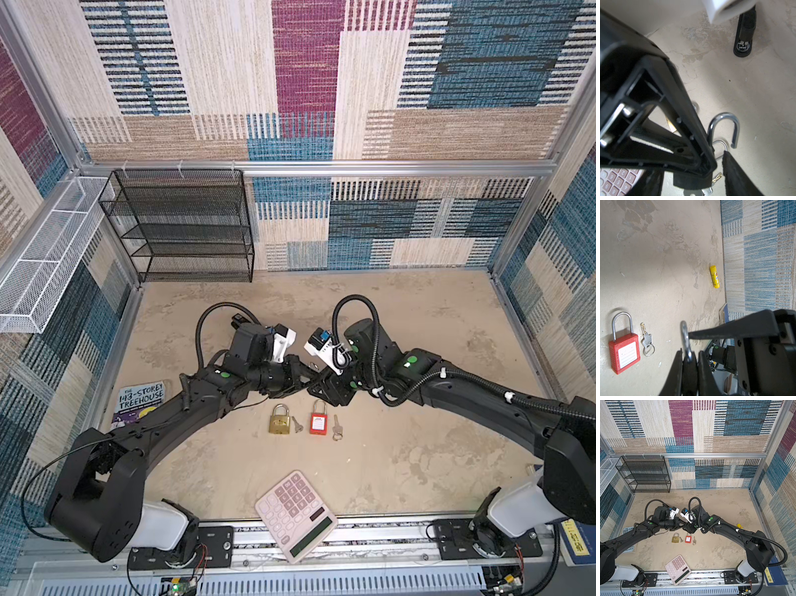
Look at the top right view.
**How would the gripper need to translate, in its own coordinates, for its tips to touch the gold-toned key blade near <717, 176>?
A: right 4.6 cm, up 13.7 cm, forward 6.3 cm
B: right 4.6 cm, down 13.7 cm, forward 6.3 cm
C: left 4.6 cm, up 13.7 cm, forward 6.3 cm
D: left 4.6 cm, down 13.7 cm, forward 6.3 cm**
B

